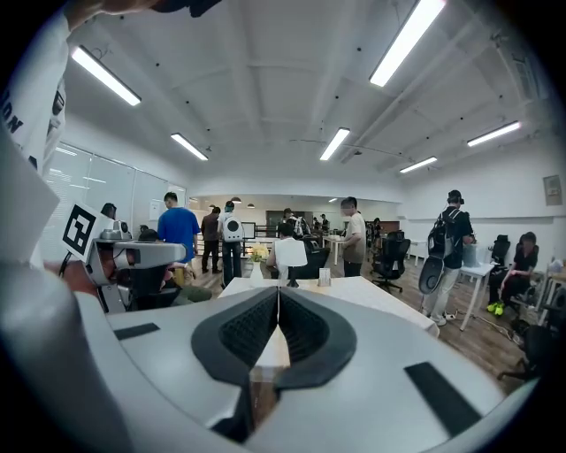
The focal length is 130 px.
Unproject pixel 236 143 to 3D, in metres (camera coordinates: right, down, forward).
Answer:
(-1.380, -2.424, 3.620)

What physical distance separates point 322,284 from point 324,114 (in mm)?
3283

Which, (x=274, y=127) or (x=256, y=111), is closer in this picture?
(x=256, y=111)

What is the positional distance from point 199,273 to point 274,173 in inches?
144.47

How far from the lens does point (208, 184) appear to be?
414.5 cm

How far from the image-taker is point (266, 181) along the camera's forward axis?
4.227m

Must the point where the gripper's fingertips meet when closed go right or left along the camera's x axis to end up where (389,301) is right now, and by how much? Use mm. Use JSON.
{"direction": "right", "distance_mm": 744}

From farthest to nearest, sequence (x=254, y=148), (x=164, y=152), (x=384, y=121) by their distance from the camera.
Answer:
(x=254, y=148) > (x=164, y=152) > (x=384, y=121)

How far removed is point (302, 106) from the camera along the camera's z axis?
7.480ft

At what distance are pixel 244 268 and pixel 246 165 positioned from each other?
3.277 meters

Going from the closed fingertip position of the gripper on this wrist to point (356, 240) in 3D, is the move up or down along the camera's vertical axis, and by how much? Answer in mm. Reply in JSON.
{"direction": "down", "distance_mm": 175}

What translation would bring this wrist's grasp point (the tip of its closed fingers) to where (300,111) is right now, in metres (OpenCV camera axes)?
(0.410, -2.509, 2.303)

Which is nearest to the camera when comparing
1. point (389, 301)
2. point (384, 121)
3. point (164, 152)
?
point (389, 301)

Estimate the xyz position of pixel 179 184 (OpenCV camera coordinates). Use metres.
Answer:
(-3.219, -1.214, 3.505)

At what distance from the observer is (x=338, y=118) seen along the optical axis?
7.979 feet

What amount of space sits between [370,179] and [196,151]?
545.8 centimetres

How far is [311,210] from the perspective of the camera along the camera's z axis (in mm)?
5591

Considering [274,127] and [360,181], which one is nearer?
[274,127]

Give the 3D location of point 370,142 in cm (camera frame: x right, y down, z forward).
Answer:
(243.7, -219.7, 293.4)

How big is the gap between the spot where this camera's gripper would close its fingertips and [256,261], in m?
0.922

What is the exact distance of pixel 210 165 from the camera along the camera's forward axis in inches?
162.78

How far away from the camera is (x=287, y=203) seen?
5.549 meters

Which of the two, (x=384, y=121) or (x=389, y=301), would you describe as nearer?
(x=389, y=301)

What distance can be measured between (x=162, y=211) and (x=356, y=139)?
561.5 centimetres

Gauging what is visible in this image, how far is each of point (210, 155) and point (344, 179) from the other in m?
4.716

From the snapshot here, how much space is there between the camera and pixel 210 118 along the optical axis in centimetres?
248.2

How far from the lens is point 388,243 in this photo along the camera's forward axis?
6.180 feet
